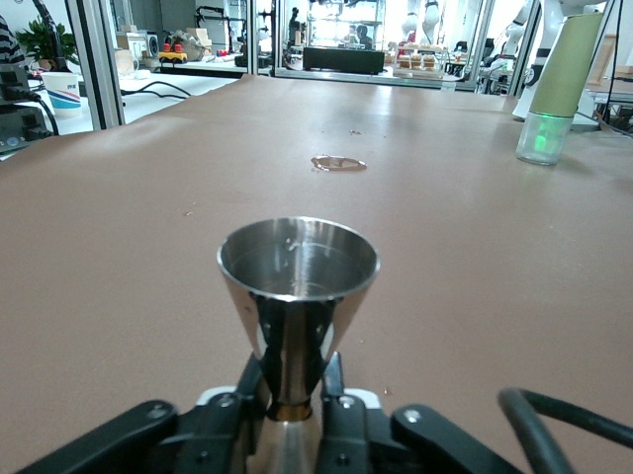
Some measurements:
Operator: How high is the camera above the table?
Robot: 17.3 cm
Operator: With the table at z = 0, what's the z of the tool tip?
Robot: 4.1 cm
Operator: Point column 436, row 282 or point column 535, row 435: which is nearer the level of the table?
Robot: point column 436, row 282
